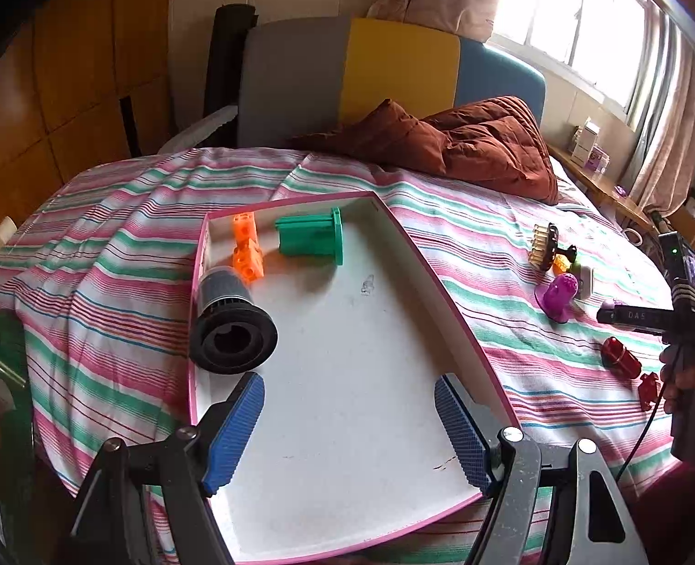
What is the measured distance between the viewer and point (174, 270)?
0.249 m

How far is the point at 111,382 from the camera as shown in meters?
0.159

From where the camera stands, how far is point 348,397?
0.176 metres

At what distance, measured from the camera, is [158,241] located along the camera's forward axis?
10.97 inches

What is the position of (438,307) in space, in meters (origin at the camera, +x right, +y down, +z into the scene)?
(0.072, 0.019, 0.217)

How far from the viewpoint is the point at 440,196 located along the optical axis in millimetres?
387

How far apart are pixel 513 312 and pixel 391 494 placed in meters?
0.203

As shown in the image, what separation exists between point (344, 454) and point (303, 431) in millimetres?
30

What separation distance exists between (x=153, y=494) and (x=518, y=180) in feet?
2.072

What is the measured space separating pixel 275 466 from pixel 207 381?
74mm

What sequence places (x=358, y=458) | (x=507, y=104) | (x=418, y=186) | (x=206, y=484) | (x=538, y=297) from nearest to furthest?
1. (x=206, y=484)
2. (x=358, y=458)
3. (x=538, y=297)
4. (x=418, y=186)
5. (x=507, y=104)

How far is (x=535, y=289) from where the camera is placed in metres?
0.280

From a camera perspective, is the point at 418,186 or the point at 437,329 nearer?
the point at 437,329

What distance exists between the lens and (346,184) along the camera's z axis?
0.376m

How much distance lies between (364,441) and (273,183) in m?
0.332

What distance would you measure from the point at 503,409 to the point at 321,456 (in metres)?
0.120

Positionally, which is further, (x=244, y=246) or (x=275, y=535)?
(x=244, y=246)

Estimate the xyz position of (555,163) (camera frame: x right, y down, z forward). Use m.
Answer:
(0.607, -0.361, 0.608)

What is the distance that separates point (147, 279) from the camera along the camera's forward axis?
9.44 inches

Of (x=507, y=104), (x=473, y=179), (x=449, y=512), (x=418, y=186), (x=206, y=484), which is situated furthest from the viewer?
(x=507, y=104)

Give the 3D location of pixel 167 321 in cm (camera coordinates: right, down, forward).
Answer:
(-15.7, 3.2, 20.8)

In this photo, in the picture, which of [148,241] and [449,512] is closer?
[449,512]

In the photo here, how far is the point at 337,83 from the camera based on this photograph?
30.34 inches
